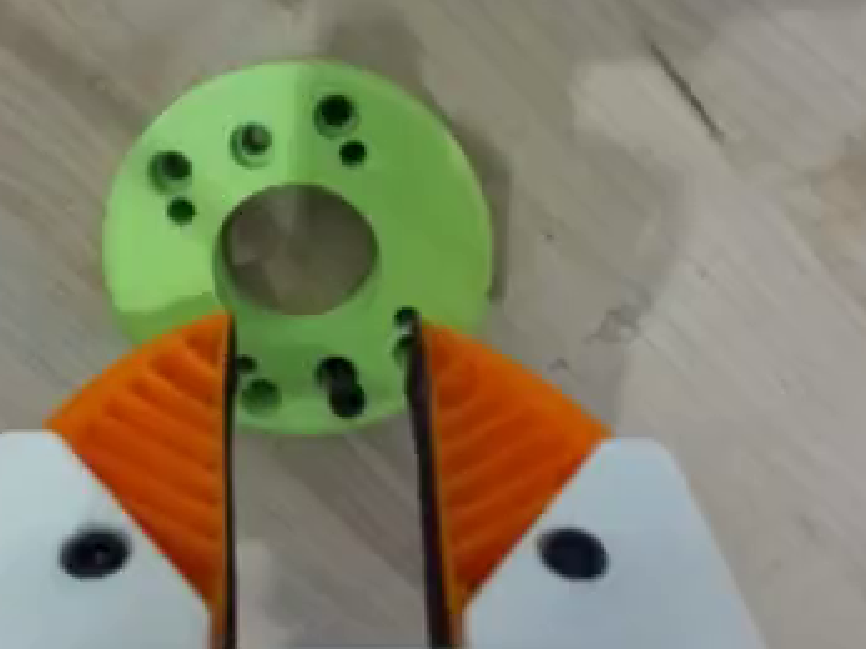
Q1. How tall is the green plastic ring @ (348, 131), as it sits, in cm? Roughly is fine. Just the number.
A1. 2

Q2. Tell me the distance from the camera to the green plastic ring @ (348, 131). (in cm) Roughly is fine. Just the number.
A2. 20

